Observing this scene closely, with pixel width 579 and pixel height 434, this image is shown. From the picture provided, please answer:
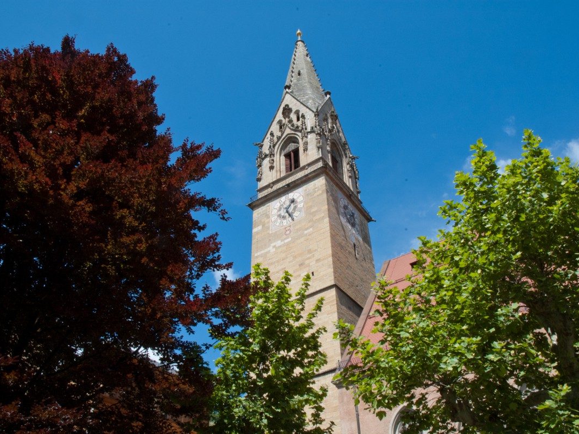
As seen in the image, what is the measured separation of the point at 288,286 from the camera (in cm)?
2406

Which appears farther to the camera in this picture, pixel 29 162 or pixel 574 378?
pixel 574 378

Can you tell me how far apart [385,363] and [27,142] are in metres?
6.92

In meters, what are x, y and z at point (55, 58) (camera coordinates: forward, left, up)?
(9.02, 4.04, 2.74)

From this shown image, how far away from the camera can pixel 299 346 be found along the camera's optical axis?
442 inches

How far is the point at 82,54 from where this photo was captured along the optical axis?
950 centimetres

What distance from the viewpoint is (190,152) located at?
9619 mm

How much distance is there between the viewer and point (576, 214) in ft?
30.7

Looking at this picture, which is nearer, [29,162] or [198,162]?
[29,162]

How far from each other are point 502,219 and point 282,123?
82.2 feet

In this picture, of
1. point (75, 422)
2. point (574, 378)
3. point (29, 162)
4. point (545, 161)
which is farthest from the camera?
point (545, 161)

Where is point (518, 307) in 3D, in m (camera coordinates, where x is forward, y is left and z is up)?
(8.93, -3.96, -1.57)

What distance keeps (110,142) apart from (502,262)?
23.4 ft

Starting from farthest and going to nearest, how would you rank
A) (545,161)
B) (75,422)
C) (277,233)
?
1. (277,233)
2. (545,161)
3. (75,422)

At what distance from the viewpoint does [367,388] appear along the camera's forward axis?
32.8 ft

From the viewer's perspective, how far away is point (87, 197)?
7.55 meters

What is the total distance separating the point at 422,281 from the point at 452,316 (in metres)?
1.42

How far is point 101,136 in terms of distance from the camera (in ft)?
25.9

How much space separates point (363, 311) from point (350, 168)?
14466mm

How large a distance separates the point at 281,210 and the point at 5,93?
2058 cm

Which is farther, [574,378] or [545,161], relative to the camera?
[545,161]

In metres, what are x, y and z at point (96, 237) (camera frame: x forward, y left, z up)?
(7.09, 2.62, -0.28)

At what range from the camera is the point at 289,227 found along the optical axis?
87.8 ft
